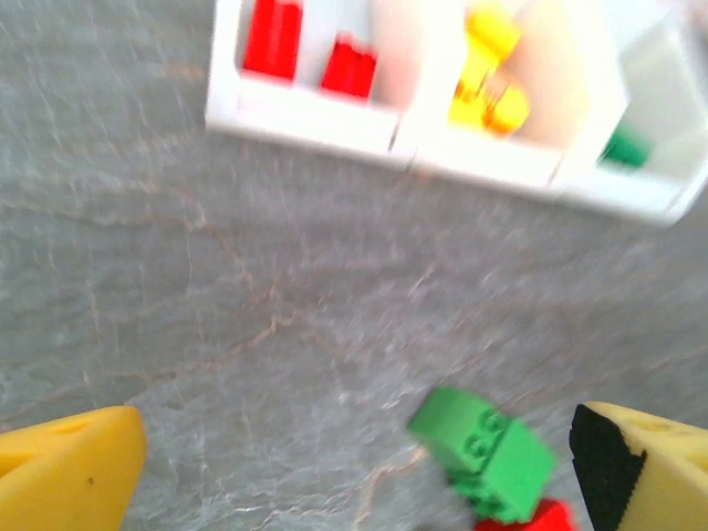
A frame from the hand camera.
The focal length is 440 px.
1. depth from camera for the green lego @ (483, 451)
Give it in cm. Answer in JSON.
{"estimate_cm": 21.3}
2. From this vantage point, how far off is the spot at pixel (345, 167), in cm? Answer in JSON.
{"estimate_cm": 28.2}
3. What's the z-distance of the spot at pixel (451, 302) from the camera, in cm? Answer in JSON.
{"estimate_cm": 27.5}
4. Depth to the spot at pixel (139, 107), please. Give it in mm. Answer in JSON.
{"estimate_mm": 245}
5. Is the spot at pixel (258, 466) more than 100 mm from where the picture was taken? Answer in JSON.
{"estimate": true}
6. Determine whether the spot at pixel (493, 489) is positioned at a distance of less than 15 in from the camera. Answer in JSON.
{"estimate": true}
